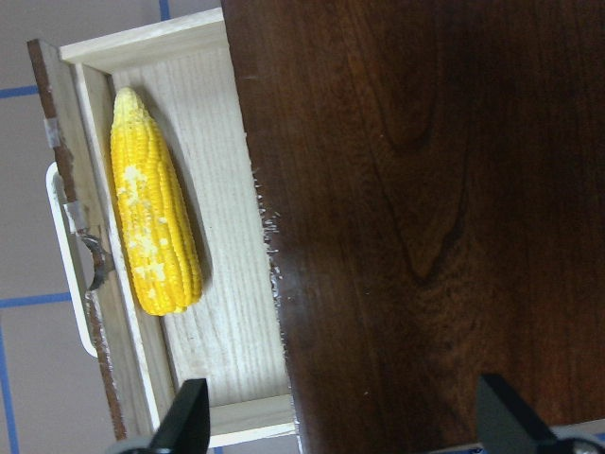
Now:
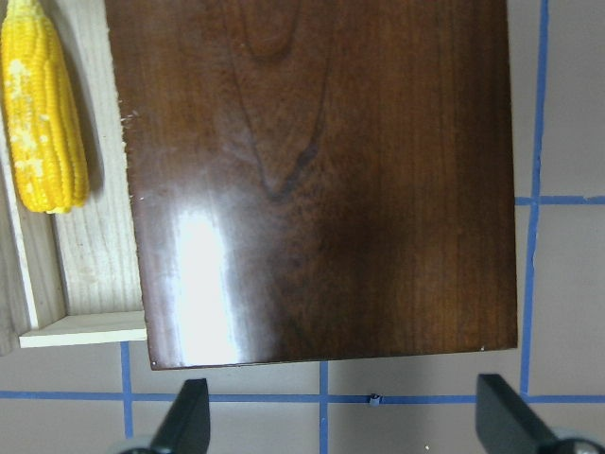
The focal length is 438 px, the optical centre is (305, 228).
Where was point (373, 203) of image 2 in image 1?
[523, 277]
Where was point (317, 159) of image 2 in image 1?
[462, 239]
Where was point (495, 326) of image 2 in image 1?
out of view
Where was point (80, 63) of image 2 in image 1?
[179, 156]
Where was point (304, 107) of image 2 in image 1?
[446, 190]
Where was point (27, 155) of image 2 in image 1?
[148, 260]
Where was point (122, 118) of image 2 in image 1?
[266, 220]
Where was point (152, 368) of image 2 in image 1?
out of view
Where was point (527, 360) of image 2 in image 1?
out of view
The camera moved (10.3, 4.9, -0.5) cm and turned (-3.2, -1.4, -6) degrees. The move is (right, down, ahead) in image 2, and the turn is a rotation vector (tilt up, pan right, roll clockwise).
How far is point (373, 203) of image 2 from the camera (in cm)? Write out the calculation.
In image 1: (523, 277)
Lens distortion: small
Corrected for the turn = (523, 277) rotated by (3.2, 1.4, 6) degrees = (530, 276)
Parallax in x = 530 − 373 = 157 px
Pixels from centre = 530 − 305 = 225 px
Depth = (focal length × move right − pixels from centre × move ahead) ÷ parallax = (438 × 10.3 − 225 × (-0.5)) ÷ 157 = (4511.4 − (-112.5)) ÷ 157 = 4623.9 ÷ 157 = 29.5 cm
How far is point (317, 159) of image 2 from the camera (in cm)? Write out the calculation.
In image 1: (462, 239)
Lens distortion: small
Corrected for the turn = (462, 239) rotated by (3.2, 1.4, 6) degrees = (473, 232)
Parallax in x = 473 − 317 = 156 px
Pixels from centre = 473 − 305 = 168 px
Depth = (focal length × move right − pixels from centre × move ahead) ÷ parallax = (438 × 10.3 − 168 × (-0.5)) ÷ 156 = (4511.4 − (-84)) ÷ 156 = 4595.4 ÷ 156 = 29.5 cm
